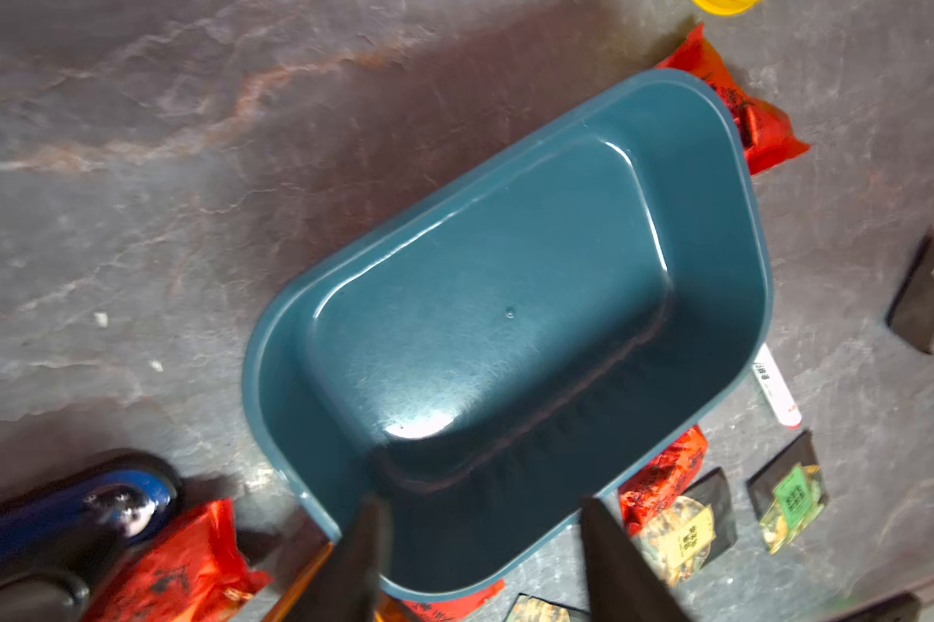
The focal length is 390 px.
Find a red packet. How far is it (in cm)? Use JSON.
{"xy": [769, 139], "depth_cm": 22.1}
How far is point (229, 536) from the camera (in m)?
0.197
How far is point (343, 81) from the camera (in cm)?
19.1
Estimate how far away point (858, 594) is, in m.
0.433
